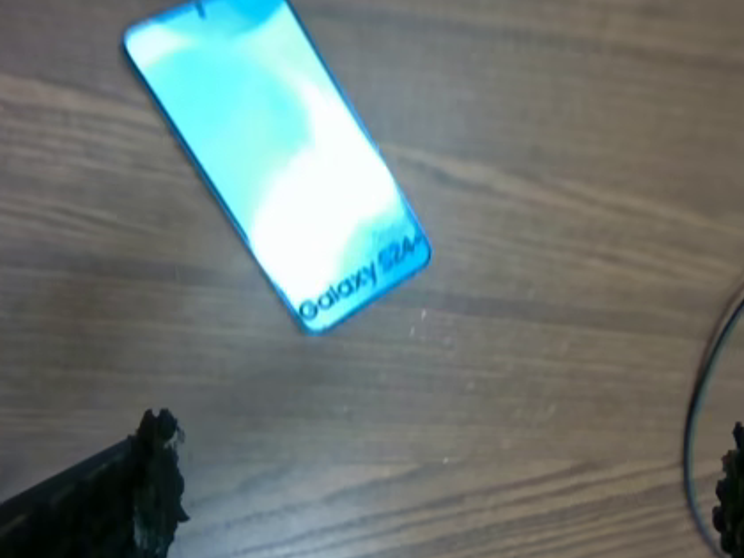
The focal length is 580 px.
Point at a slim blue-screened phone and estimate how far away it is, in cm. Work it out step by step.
Location: (282, 149)
Edges: (192, 2), (373, 299)
Size in the image = sqrt((373 - 192)^2 + (299 - 2)^2) = 348 px
Real size ≈ 15.7 cm
Distance from the camera = focal length * real size / size in the image = 580 * 15.7 / 348 = 26.2 cm
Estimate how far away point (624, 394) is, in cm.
35.5
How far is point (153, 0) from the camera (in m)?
0.255
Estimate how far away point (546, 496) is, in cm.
33.5
